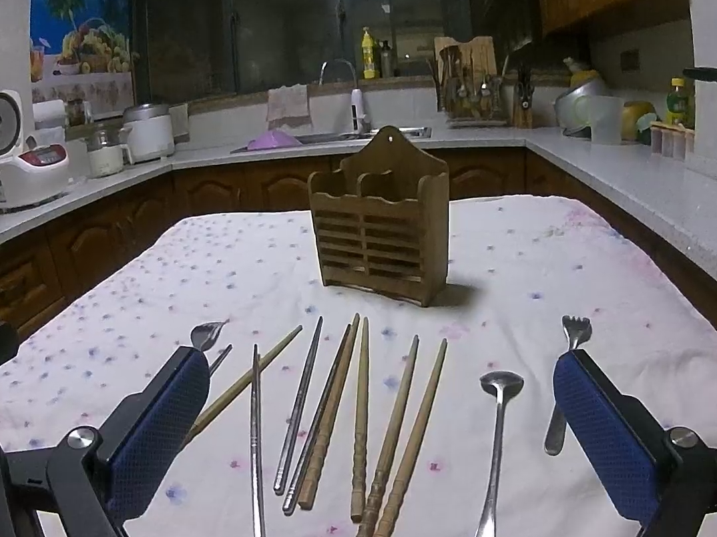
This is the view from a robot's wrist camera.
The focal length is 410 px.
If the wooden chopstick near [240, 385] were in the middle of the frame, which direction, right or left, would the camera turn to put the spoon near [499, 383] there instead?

right

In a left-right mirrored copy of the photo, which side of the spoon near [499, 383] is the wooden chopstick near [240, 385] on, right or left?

right

